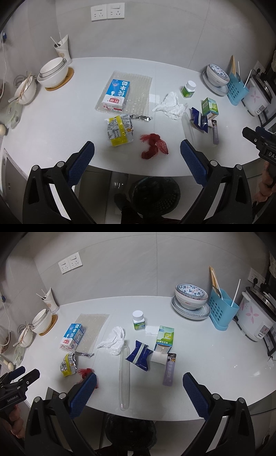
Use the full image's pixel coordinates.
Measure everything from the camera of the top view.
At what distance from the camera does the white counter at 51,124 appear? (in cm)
roughly 29.4 cm
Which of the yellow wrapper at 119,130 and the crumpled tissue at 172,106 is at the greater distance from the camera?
the crumpled tissue
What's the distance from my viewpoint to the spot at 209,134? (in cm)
roughly 31.8 cm
